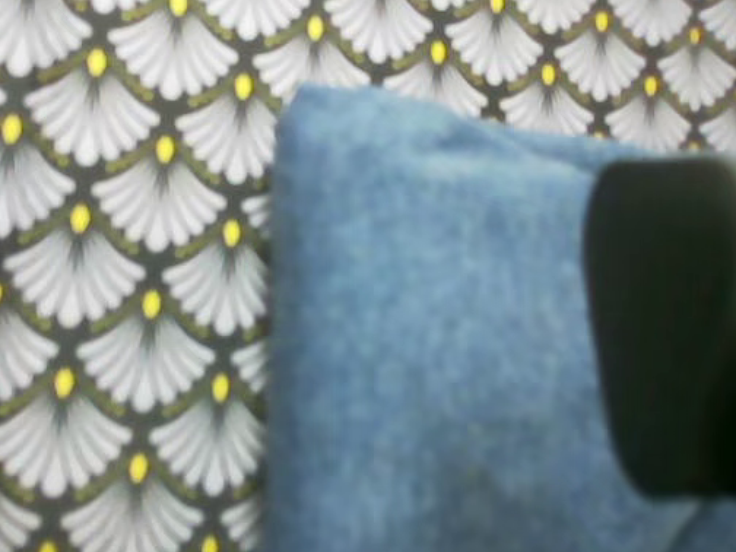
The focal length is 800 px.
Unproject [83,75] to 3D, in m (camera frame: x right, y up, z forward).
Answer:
(-0.071, 0.050, 0.190)

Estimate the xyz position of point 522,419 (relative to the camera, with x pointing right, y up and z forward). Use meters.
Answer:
(0.034, -0.032, 0.183)

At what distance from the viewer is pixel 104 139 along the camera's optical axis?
19.1cm

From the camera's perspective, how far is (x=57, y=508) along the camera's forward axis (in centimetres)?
18.0

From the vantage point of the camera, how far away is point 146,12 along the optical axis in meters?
0.198

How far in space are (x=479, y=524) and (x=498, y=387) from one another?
31 mm

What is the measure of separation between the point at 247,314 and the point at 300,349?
28 mm

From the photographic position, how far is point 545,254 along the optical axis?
0.617 feet

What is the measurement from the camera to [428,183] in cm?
18.3

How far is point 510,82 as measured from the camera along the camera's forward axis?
0.241 metres

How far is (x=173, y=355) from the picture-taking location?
0.193 m

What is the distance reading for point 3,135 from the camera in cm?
18.1

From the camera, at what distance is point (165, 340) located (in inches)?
7.59

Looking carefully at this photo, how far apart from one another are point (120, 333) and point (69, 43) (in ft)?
0.239

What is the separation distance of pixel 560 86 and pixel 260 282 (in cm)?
11.4

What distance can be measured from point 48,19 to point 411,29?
3.91 inches

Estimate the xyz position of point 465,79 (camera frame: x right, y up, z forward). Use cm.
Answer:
(2.8, 5.8, 23.4)

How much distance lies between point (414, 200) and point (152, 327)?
0.071 meters
